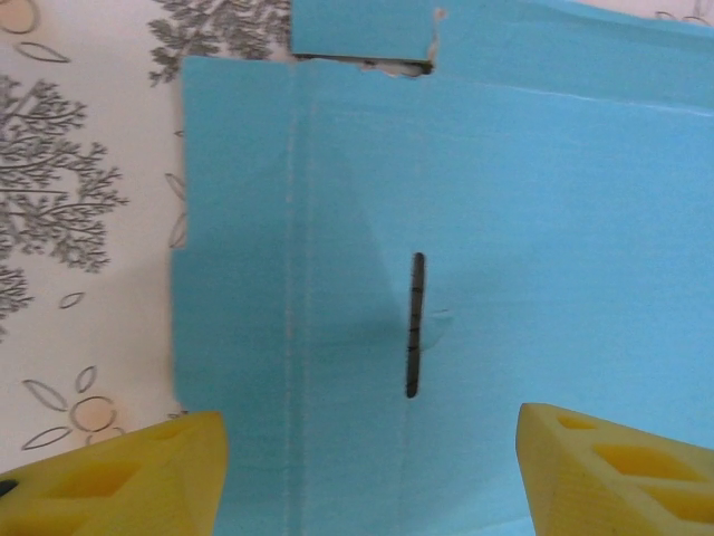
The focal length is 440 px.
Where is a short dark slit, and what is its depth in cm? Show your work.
Pixel: (413, 324)
Endpoints: (411, 397), (419, 253)
Apparent size = sqrt((419 - 411)^2 + (397 - 253)^2) = 144 px
Physical size ≈ 4.2 cm
Depth = focal length * physical size / apparent size = 440 * 4.2 / 144 = 12.8 cm
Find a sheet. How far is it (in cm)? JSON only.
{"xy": [502, 223], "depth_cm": 12.7}
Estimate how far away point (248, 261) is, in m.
0.110
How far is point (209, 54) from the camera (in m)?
0.101
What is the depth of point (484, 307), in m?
0.130
